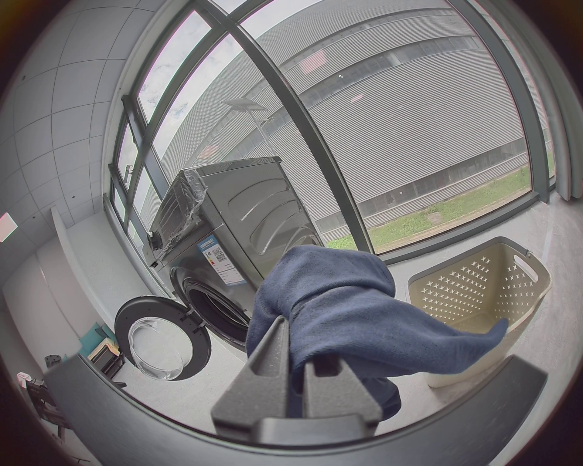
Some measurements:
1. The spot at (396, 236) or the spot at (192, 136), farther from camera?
spot at (192, 136)
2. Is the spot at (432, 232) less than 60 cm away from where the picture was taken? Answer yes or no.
no
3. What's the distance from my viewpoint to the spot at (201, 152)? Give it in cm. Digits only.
108.5
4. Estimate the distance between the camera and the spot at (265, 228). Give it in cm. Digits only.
36.4
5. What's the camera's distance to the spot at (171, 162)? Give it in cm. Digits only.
125.3
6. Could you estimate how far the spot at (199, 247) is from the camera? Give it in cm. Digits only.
28.9
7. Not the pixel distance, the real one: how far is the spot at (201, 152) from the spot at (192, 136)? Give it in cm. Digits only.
17.9
